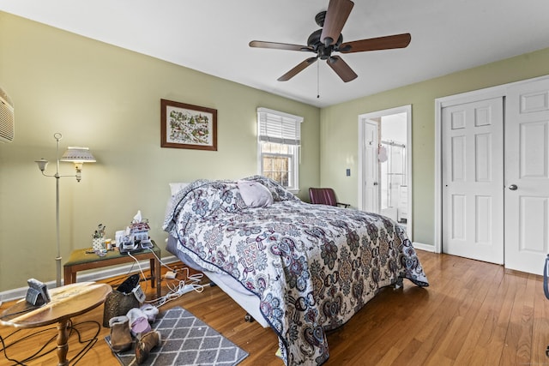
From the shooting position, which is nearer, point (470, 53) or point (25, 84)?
point (25, 84)

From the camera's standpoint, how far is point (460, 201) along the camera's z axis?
345 cm

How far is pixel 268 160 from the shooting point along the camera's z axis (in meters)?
4.30

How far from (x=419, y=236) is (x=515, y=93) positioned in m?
2.13

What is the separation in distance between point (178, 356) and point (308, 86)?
3641 mm

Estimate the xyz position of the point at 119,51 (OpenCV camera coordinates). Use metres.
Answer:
(-1.69, -1.44, 2.77)

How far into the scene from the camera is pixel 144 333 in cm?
167

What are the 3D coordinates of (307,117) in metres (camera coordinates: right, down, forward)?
(0.64, -1.27, 4.88)

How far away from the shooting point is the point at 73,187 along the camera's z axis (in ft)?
8.27

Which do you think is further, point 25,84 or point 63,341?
point 25,84

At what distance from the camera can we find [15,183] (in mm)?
2256

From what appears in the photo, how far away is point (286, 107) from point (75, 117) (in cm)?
303

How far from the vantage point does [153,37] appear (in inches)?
102

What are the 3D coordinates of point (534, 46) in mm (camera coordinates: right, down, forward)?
(2851, -1494, 2775)

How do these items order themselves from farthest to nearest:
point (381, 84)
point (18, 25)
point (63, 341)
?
point (381, 84), point (18, 25), point (63, 341)

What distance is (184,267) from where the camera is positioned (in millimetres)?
3000

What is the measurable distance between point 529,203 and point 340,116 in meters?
2.95

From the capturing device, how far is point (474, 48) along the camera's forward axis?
9.18 ft

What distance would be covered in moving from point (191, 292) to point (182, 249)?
0.41 metres

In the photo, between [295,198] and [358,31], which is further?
[295,198]

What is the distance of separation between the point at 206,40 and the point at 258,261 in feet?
7.67

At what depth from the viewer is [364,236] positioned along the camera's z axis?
2031 millimetres

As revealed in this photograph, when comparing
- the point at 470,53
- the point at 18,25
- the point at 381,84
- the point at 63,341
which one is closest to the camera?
the point at 63,341
